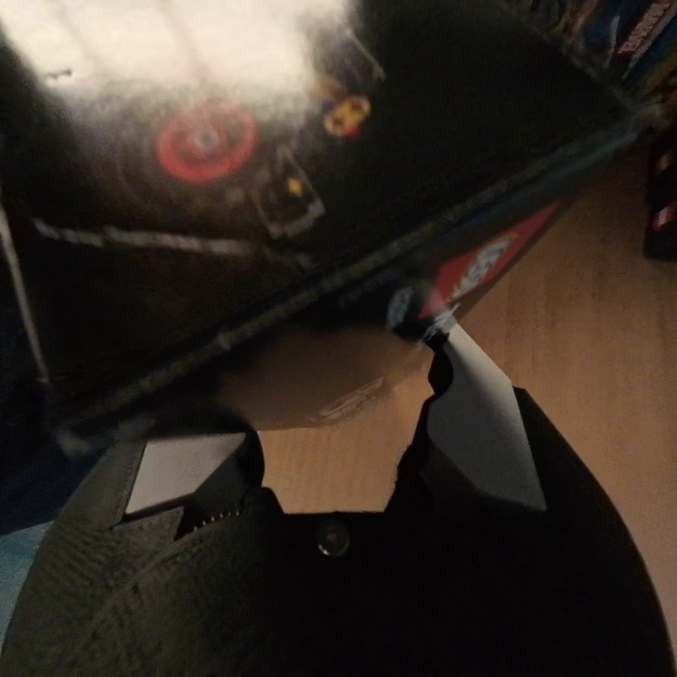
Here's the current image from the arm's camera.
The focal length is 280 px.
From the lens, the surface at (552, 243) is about 0.30 meters away.
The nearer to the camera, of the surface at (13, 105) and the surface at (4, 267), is the surface at (13, 105).
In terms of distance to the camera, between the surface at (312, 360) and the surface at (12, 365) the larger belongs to the surface at (12, 365).
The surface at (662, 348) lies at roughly 0.26 meters from the camera.
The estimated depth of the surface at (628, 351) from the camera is 0.26 meters.
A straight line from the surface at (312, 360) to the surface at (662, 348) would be 0.37 meters long.
